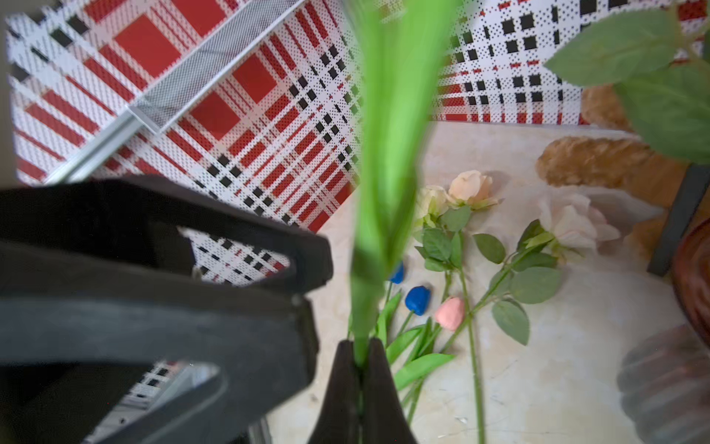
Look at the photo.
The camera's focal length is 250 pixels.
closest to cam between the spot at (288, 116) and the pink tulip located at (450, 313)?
the pink tulip located at (450, 313)
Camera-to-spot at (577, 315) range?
28.9 cm
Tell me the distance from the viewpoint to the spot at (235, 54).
48.7 cm
